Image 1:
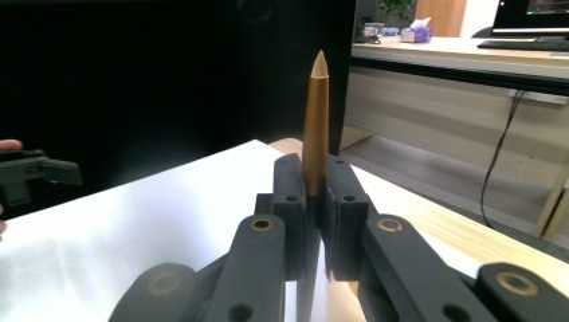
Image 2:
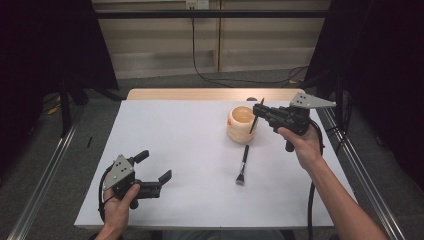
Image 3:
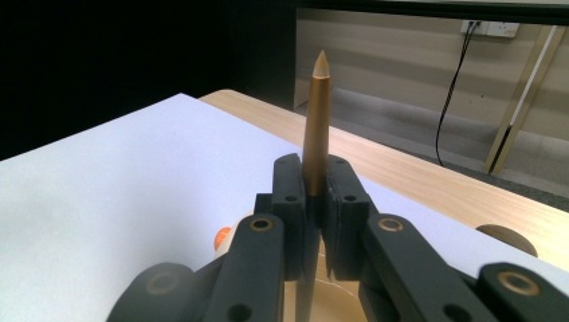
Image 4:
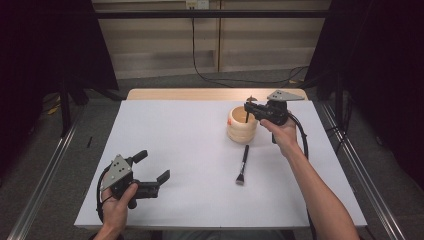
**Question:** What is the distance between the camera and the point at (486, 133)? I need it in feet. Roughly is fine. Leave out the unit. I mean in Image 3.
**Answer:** 4

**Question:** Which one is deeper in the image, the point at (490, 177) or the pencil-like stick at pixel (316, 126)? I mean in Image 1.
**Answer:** point at (490, 177)

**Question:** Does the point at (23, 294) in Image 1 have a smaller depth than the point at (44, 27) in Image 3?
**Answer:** yep

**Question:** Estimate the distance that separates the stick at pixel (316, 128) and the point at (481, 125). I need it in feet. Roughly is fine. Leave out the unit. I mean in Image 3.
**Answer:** 5

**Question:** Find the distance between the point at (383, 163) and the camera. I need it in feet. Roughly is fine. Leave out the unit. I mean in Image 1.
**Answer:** 6

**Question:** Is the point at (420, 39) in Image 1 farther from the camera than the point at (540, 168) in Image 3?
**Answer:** yep

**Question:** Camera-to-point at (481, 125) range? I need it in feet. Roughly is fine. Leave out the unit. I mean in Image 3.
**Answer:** 4

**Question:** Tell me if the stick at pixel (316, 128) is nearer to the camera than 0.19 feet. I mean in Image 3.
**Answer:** nope

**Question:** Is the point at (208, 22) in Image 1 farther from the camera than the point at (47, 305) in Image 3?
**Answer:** yep

